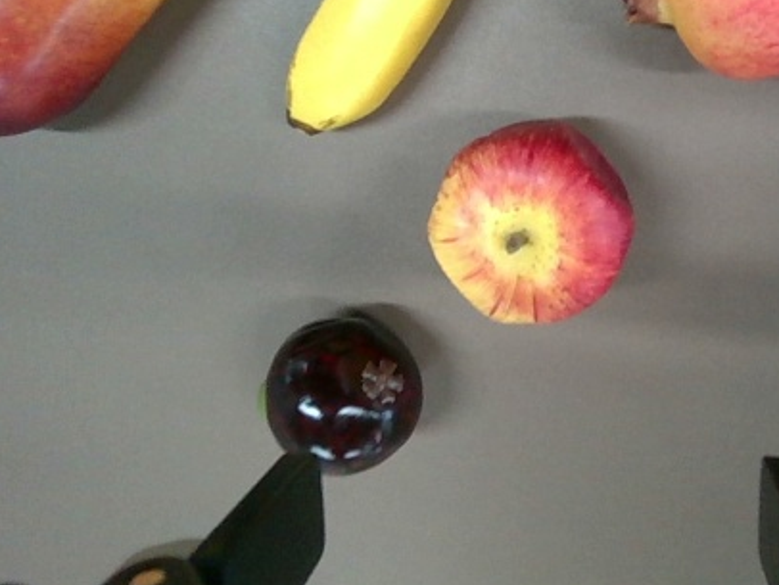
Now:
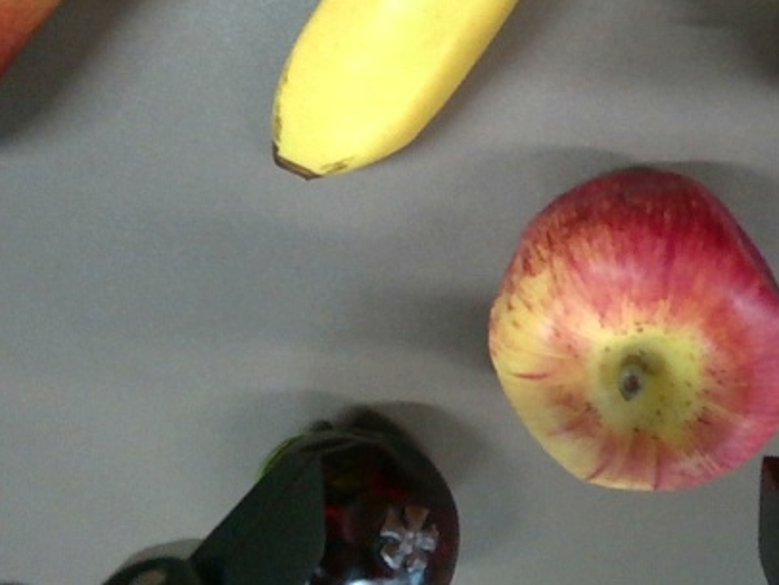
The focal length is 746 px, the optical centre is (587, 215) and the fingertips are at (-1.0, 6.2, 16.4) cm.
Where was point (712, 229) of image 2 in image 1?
[559, 143]
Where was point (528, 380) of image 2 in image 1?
[447, 243]
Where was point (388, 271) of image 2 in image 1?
[369, 203]
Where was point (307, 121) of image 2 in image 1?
[308, 91]
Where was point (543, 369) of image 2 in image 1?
[455, 234]
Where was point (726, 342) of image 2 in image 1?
[568, 213]
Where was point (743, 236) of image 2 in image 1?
[596, 157]
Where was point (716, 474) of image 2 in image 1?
[574, 308]
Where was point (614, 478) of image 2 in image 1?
[507, 311]
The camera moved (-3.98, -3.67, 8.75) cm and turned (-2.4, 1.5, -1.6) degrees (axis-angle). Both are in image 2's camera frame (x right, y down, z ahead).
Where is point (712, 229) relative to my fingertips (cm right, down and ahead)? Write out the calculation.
Same point in image 1: (559, 143)
Lens distortion: small
With the camera's turn undone = (559, 143) rotated by (2.4, -1.5, 1.6) degrees = (542, 110)
Parallax in x = 542 - 712 = -170 px
Pixels from centre = 542 - 587 = -45 px
Depth = (focal length * move right - pixels from centre * move ahead) / parallax = (746 * (-3.98) - (-45) * 8.75) / (-170) = (-2969.08 - (-393.75)) / (-170) = -2575.33 / (-170) = 15.1 cm
Right of the camera = (x - centre x) * depth / focal length = (712 - 587) * 15.1 / 746 = 2.5 cm
Down from the camera = (y - centre y) * depth / focal length = (229 - 215) * 15.1 / 746 = 0.3 cm
Offset = (right, down, depth) - fingertips = (2.5, 0.3, 15.1) - (-1.0, 6.2, 16.4) = (3.5, -5.9, -1.3) cm
Between the fingers? no
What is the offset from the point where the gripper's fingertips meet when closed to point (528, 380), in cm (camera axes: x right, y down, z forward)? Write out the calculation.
Same point in image 1: (447, 243)
Lens distortion: small
With the camera's turn undone = (447, 243) rotated by (2.4, -1.5, 1.6) degrees = (426, 208)
Parallax in y = 208 - 380 = -172 px
Pixels from centre = 208 - 215 = -7 px
Depth = (focal length * move down - pixels from centre * move ahead) / parallax = (746 * (-3.67) - (-7) * 8.75) / (-172) = (-2737.82 - (-61.25)) / (-172) = -2676.57 / (-172) = 15.6 cm
Right of the camera = (x - centre x) * depth / focal length = (528 - 587) * 15.6 / 746 = -1.2 cm
Down from the camera = (y - centre y) * depth / focal length = (380 - 215) * 15.6 / 746 = 3.5 cm
Offset = (right, down, depth) - fingertips = (-1.2, 3.5, 15.6) - (-1.0, 6.2, 16.4) = (-0.2, -2.7, -0.8) cm
Between the fingers? no
